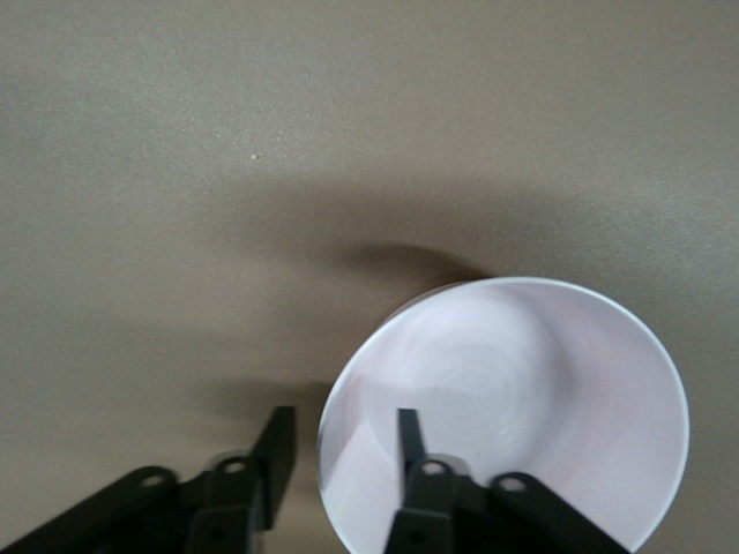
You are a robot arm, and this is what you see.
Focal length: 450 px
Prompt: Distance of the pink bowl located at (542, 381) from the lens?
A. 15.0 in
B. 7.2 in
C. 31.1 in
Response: B

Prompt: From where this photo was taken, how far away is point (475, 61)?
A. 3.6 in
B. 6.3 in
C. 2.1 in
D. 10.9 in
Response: B

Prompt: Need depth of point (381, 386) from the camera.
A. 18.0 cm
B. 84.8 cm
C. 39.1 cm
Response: A

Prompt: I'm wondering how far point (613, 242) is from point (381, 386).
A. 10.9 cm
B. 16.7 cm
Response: A

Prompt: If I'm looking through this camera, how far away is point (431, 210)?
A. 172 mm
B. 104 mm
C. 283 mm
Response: A

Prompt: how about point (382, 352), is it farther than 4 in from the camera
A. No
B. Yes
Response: B

